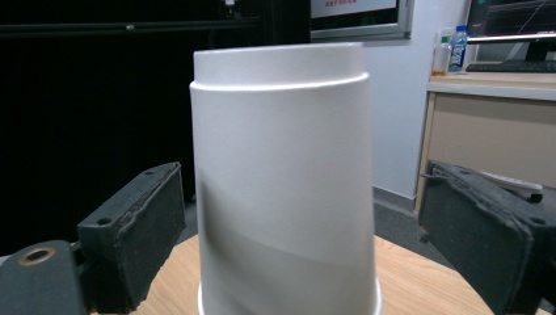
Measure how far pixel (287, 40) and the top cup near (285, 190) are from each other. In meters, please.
Roughly 1.50 meters in a straight line.
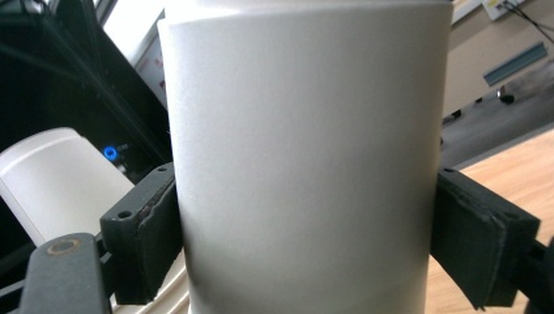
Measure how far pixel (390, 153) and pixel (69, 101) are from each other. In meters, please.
Roughly 1.85 meters in a straight line.
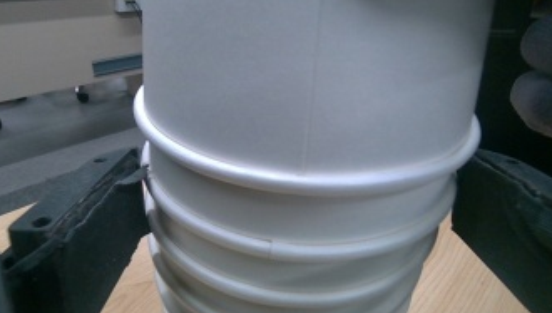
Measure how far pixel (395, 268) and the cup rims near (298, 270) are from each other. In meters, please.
Roughly 0.02 meters in a straight line.
